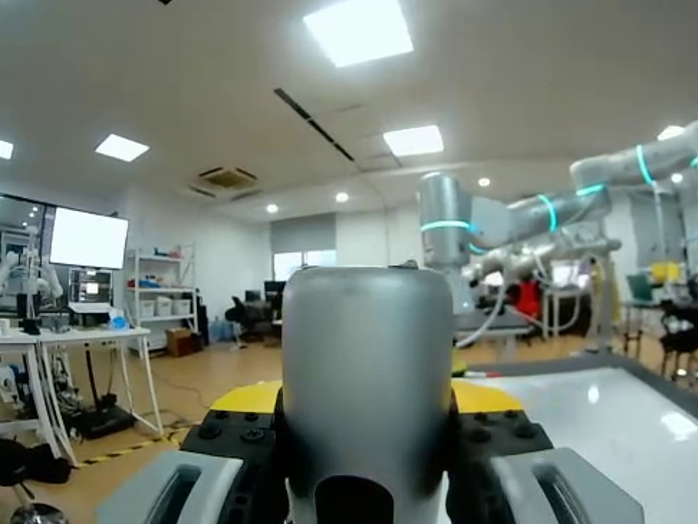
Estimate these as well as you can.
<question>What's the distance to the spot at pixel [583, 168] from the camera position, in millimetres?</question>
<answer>600 millimetres</answer>
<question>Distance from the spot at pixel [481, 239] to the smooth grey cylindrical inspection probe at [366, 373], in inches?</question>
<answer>22.9 inches</answer>
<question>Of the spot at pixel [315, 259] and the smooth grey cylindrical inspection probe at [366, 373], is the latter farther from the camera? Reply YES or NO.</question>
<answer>NO</answer>
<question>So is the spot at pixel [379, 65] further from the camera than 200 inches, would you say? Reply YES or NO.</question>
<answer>NO</answer>
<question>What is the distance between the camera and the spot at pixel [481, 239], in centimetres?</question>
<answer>58.2 centimetres</answer>
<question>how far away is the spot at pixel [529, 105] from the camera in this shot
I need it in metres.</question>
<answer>2.296 metres</answer>
